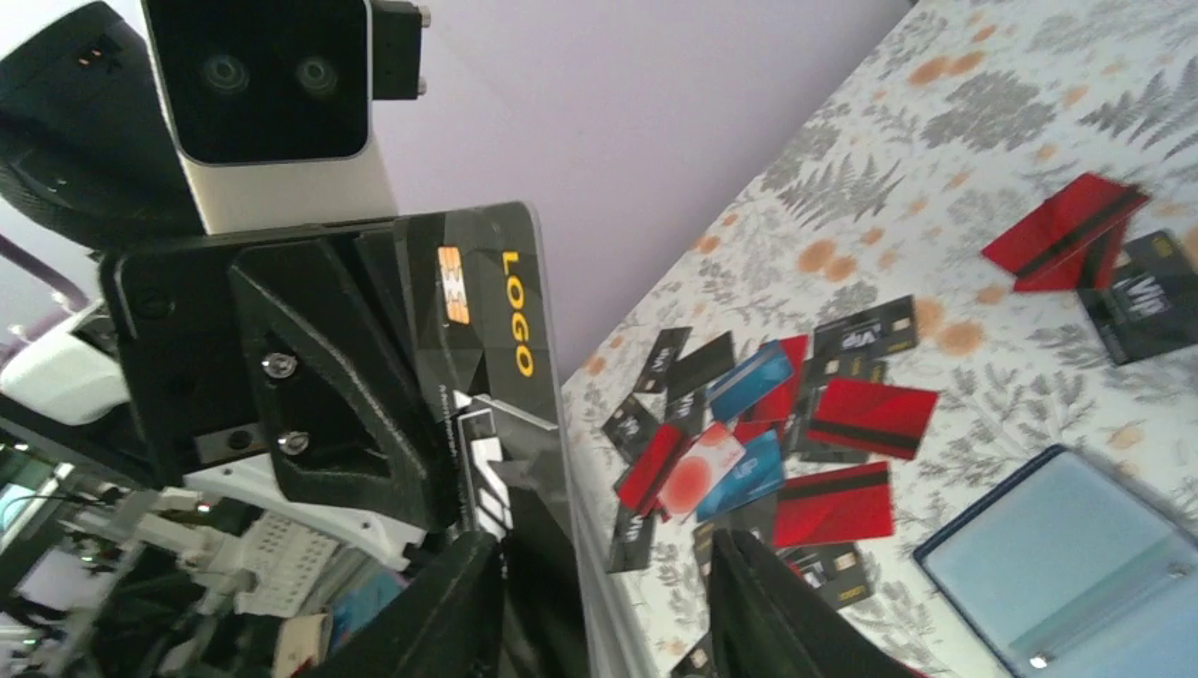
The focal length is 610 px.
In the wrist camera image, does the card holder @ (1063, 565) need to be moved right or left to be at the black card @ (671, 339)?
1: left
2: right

1

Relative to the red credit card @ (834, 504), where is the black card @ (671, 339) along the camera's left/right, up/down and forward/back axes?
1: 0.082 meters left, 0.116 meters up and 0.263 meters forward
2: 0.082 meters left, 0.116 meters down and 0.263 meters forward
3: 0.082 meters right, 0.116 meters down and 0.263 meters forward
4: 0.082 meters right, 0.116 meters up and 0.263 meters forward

1

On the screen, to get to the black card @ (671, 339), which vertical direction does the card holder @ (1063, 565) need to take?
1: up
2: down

1

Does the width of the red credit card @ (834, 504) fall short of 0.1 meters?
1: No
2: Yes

2

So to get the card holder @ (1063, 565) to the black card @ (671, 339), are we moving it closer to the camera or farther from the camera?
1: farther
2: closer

1

